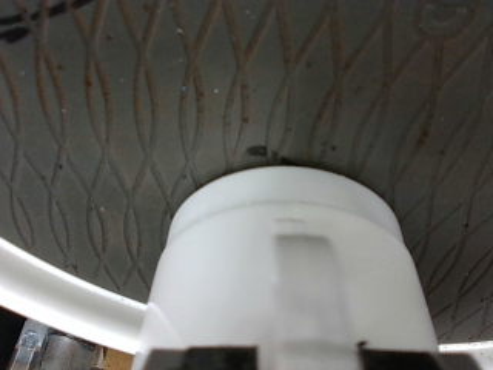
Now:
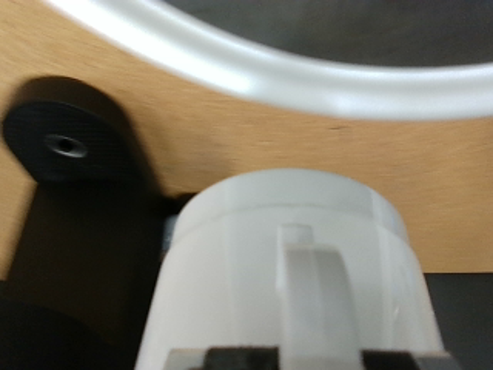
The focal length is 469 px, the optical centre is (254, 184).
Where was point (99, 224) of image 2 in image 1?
out of view
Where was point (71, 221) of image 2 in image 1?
out of view
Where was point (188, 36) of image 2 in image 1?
[44, 284]
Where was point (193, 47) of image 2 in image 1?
[47, 295]
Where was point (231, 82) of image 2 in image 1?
[83, 331]
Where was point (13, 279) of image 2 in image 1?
out of view
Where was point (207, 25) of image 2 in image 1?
[67, 274]
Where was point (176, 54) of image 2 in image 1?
[26, 303]
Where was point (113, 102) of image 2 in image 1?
out of view
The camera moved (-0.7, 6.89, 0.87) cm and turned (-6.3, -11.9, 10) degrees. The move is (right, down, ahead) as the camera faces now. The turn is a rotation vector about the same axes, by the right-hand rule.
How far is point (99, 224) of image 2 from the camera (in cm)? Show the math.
In image 1: out of view, so can't triangulate
Depth ≈ 44.5 cm
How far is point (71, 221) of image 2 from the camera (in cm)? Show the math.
In image 1: out of view, so can't triangulate
Depth ≈ 44.9 cm
